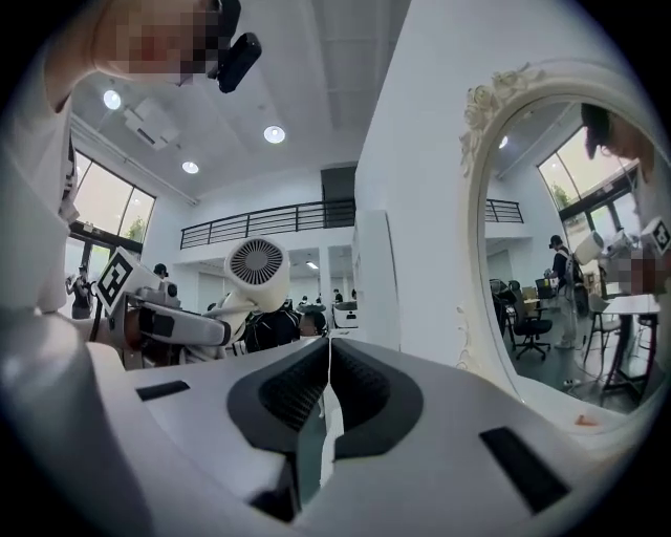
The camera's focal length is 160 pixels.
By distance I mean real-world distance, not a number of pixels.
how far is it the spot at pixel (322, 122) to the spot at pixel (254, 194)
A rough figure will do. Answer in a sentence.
The actual distance between the spot at pixel (322, 122) and the spot at pixel (254, 194) is close to 299 cm.
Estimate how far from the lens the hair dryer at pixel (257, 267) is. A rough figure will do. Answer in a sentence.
Relative to the camera, the hair dryer at pixel (257, 267) sits at a depth of 16 cm.
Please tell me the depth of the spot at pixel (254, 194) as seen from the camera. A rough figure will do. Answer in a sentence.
Looking through the camera, the spot at pixel (254, 194) is about 457 cm away.
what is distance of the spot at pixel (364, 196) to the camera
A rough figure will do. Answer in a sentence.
The spot at pixel (364, 196) appears at a camera distance of 235 cm.
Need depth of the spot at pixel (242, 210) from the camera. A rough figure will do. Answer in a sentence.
The distance from the camera to the spot at pixel (242, 210) is 451 cm.
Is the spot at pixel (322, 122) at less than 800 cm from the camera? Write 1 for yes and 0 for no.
1
